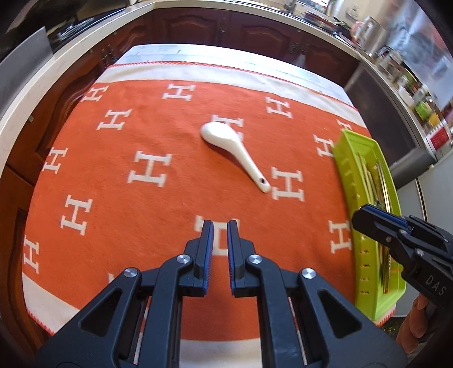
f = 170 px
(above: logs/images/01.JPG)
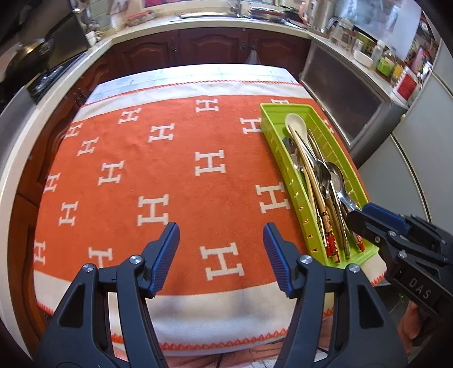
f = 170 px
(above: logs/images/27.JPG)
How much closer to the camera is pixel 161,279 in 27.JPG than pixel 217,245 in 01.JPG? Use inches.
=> 3.7
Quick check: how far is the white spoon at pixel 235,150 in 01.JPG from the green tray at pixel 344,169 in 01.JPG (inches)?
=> 7.1
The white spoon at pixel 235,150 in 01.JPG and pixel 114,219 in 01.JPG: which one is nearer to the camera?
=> pixel 114,219 in 01.JPG
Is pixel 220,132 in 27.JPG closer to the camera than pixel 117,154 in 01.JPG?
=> Nope
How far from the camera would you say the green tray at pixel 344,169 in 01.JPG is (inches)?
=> 9.0
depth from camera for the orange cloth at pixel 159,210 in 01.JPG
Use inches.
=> 7.0
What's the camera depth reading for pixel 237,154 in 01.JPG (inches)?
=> 8.2
